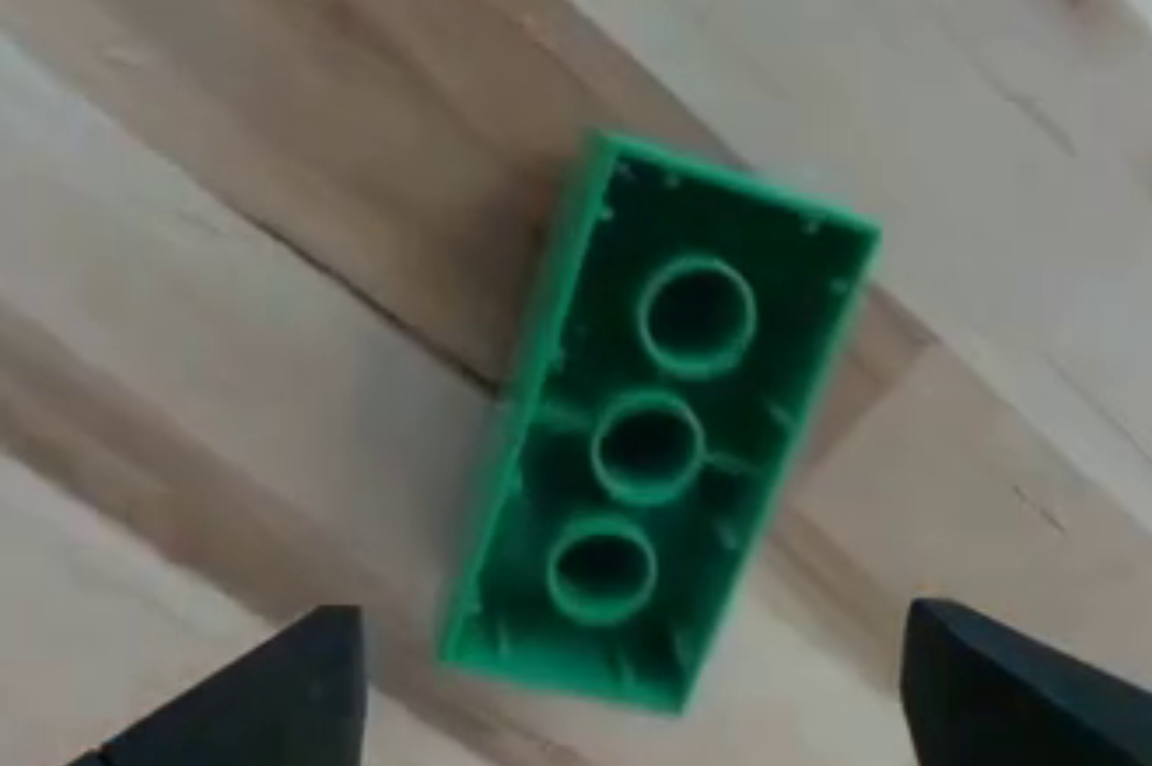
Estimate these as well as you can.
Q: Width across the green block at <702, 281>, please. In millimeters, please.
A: It's about 32 mm across.
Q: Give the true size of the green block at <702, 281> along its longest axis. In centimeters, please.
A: 6.3 cm end to end.
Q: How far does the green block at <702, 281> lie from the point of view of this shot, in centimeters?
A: That's 12.3 cm.
